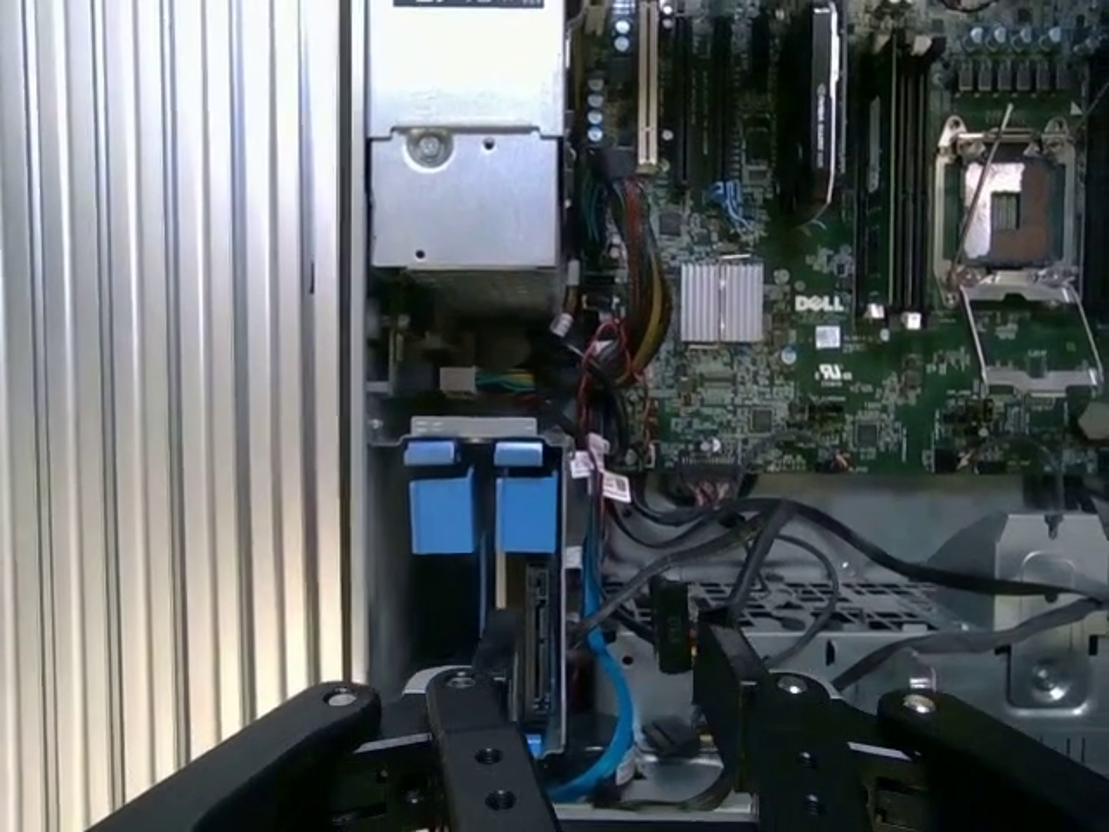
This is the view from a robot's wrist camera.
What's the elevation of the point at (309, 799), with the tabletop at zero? Its height is 296mm.
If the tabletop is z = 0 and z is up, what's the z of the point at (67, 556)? It's 0mm up.
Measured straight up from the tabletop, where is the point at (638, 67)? Its height is 31mm.
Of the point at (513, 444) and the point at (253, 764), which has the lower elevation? The point at (513, 444) is lower.
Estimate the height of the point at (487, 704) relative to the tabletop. It's 288mm up.
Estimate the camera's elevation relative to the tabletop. It's 389mm up.
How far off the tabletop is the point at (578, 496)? It's 73mm up.
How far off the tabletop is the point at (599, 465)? It's 67mm up.
